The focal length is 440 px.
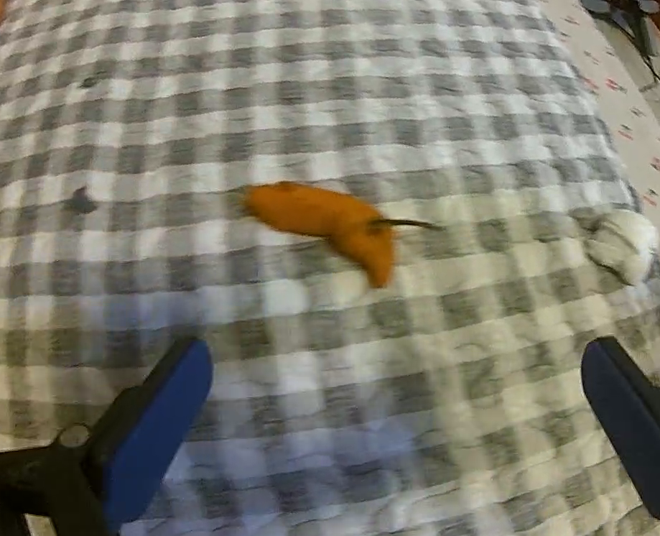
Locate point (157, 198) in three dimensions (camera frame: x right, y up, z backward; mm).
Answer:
(-88, 33, -211)

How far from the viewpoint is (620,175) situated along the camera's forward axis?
0.742 ft

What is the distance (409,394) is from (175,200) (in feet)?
0.47

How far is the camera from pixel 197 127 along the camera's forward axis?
226mm

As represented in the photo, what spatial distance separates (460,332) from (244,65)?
0.19 m

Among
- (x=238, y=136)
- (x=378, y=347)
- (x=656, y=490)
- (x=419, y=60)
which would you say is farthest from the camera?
(x=419, y=60)

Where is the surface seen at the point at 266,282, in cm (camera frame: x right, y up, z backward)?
(-2.9, -0.6, -19.8)

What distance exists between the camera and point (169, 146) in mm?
221

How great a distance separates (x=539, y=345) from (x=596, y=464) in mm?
68

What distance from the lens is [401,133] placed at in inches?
9.01

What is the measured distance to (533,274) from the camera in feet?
0.66

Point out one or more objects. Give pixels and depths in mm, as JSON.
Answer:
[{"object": "checked desk", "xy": [268, 52], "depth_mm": 247}, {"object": "orange peel", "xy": [327, 225], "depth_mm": 196}]

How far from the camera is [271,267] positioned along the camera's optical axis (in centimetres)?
20.1

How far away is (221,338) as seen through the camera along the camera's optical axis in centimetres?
18.9

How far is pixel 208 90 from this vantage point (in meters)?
0.23

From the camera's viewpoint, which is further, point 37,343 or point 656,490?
point 37,343

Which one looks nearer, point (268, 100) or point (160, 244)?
point (160, 244)

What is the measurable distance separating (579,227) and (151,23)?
0.30 m
